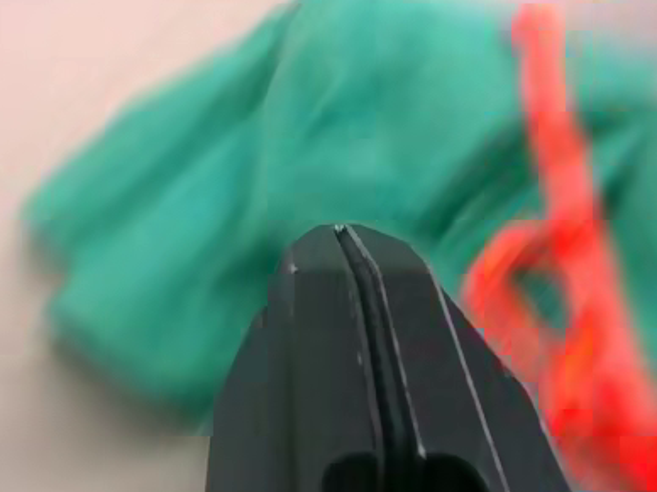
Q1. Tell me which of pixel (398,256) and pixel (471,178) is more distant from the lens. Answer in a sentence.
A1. I think pixel (471,178).

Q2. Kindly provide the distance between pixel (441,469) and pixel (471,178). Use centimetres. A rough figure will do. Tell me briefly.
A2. About 10 cm, straight-line.

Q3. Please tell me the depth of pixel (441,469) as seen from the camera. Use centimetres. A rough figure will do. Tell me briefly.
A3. 6 cm from the camera.

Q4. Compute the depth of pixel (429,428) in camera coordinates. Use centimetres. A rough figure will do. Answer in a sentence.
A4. It's 6 cm away.

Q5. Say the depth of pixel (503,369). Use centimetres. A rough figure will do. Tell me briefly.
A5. Estimated at 7 cm.

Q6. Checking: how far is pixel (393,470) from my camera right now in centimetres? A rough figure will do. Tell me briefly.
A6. About 6 cm from the camera.

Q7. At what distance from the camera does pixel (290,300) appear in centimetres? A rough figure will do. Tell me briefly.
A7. Estimated at 7 cm.

